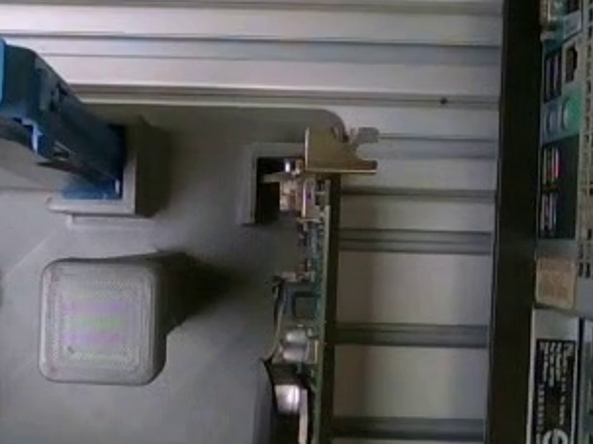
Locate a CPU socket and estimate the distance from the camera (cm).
No CPU socket in view.
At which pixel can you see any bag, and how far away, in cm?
No bag visible.
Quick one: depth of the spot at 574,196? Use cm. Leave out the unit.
27.5
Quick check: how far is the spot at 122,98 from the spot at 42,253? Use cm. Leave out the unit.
7.3
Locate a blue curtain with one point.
No blue curtain visible.
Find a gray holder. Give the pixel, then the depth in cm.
210,398, 31.7 cm
